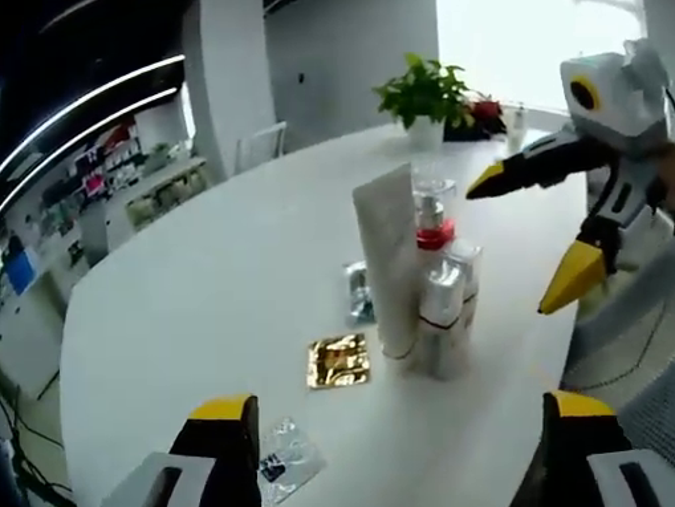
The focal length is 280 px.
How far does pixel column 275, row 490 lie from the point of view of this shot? 0.171m
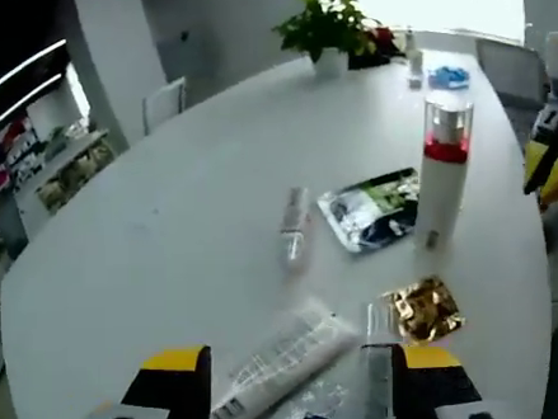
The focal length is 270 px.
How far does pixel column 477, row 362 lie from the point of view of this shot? 0.152m
